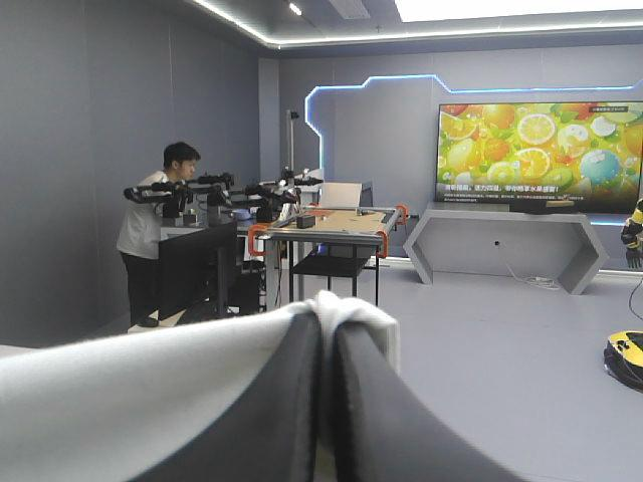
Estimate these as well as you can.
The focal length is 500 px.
Q: How far away from the viewer does the surface at <122, 288> sit? [metres] Answer in a sentence.
A: The camera is 3.7 metres from the surface at <122, 288>.
Q: Looking at this photo, what's the depth of the surface at <63, 253>? [metres] Tell me briefly.
A: 3.1 metres from the camera.
Q: So how far away from us is the surface at <537, 133> in this picture? [metres] Tell me briefly.
A: Roughly 4.9 metres from the viewpoint.
Q: Answer this for the image: the surface at <226, 179> closer to the camera than the surface at <242, 463>?
A: no
Q: How long would a straight line from the surface at <537, 133> to the surface at <122, 288> be? [metres] Tell me briefly.
A: About 4.0 metres apart.
Q: What distance is there between the surface at <297, 419> and the surface at <226, 179>? [metres] Tell me briefly.
A: About 3.3 metres apart.
